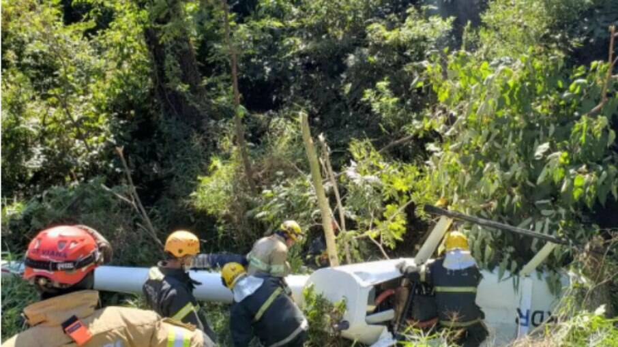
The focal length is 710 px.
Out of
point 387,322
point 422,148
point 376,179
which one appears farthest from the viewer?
point 422,148

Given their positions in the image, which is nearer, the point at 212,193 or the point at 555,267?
the point at 555,267

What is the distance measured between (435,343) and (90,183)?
459 centimetres

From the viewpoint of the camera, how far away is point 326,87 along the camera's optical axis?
9.58 meters

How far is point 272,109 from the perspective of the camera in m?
10.1

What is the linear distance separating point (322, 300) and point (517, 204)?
186 centimetres

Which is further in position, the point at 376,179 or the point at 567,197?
the point at 376,179

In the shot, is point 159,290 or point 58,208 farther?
point 58,208

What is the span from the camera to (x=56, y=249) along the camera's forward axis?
2.33 m

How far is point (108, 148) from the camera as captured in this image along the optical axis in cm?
880

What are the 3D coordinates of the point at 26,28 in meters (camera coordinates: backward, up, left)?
(-9.08, 1.84, 3.59)

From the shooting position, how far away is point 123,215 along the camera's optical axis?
292 inches

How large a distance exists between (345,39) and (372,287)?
5.14 meters

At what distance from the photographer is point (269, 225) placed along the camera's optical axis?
7320 mm

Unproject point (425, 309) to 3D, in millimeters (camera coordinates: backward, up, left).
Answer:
(-5305, -1008, -868)

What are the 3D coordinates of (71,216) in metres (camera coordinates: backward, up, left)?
(-7.45, -0.45, 2.47)

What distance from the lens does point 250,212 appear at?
7266mm

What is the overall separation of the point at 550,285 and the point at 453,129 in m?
1.66

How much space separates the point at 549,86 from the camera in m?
6.15

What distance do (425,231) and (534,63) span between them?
208cm

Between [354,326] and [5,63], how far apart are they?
246 inches

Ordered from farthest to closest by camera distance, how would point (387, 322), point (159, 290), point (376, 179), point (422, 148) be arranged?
point (422, 148), point (376, 179), point (387, 322), point (159, 290)

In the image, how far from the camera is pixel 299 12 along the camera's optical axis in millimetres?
10164
